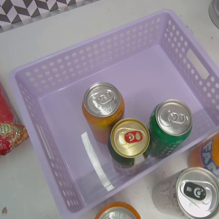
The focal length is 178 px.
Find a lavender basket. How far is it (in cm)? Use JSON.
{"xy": [89, 45], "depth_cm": 35.3}
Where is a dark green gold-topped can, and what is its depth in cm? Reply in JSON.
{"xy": [129, 137], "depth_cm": 25.7}
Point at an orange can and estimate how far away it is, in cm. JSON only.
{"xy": [103, 103], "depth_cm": 26.9}
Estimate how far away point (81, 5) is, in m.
0.505
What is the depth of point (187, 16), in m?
0.501
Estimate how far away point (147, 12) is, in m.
0.499
